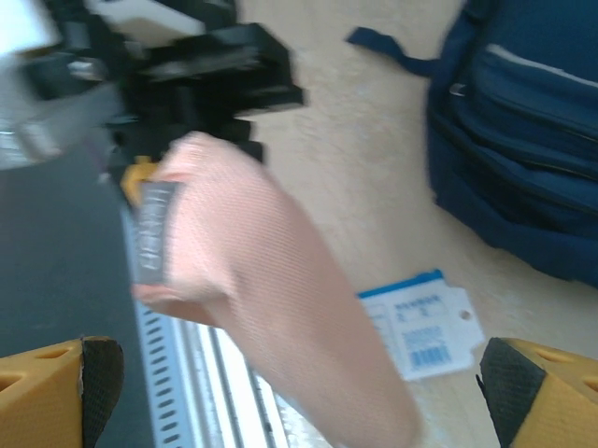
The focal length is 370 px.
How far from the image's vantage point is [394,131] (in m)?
0.411

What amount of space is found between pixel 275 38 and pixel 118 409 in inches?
15.94

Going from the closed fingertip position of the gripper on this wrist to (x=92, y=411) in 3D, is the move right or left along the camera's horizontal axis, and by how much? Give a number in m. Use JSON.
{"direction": "left", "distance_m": 0.048}

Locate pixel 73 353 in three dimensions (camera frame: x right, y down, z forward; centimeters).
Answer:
(-4.9, 2.9, 7.9)

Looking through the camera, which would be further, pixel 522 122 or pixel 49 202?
pixel 49 202

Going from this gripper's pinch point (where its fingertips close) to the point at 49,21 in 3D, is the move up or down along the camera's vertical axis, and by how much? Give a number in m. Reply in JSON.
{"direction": "up", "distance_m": 0.079}

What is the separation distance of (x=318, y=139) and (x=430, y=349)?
0.845ft

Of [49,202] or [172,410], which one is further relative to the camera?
[49,202]

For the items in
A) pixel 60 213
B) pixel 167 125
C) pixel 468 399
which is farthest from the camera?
pixel 60 213

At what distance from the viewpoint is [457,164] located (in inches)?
12.25

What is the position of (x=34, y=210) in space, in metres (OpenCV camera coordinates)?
(-0.389, -0.017, 0.540)

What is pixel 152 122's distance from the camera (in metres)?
0.145

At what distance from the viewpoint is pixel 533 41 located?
32.4 centimetres

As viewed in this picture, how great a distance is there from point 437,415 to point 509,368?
26.0 cm

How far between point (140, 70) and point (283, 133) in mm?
323

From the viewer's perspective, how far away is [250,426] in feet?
1.111

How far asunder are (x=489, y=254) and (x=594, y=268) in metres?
0.081

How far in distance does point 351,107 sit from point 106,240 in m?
0.355

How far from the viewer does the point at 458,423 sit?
0.960 feet

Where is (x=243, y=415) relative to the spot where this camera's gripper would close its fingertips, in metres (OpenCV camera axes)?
(-0.051, 0.149, 0.250)

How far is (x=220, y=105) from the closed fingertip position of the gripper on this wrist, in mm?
110

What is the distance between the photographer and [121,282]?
44.4cm

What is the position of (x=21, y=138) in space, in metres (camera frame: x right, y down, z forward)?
(-0.064, -0.019, 0.085)

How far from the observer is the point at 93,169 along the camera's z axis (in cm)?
53.6

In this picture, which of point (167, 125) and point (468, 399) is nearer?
point (167, 125)

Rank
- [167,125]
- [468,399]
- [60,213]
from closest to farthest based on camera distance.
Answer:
1. [167,125]
2. [468,399]
3. [60,213]

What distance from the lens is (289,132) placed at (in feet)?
1.494
